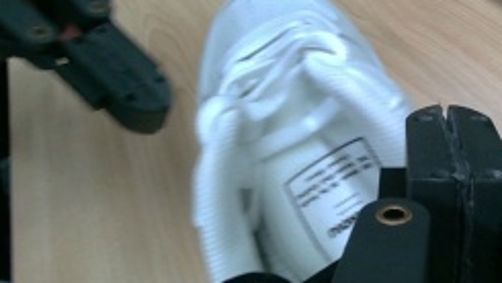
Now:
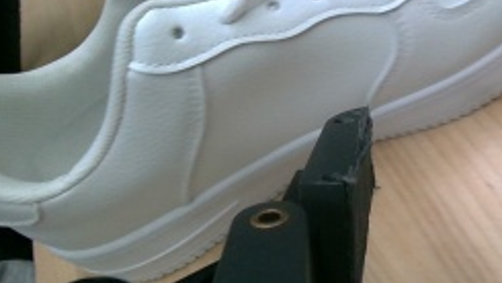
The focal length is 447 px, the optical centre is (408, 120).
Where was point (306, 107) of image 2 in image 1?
hidden
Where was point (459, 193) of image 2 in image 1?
hidden
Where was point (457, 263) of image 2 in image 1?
hidden
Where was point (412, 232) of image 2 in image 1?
hidden
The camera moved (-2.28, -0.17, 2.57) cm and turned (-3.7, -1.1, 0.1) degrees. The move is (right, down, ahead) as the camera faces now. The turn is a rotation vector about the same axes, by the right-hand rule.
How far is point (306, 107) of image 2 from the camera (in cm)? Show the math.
Match in image 1: hidden, so can't triangulate
Depth by eye ≈ 17.1 cm
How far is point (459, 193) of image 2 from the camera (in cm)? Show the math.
Match in image 1: hidden, so can't triangulate
Depth by eye ≈ 19.0 cm
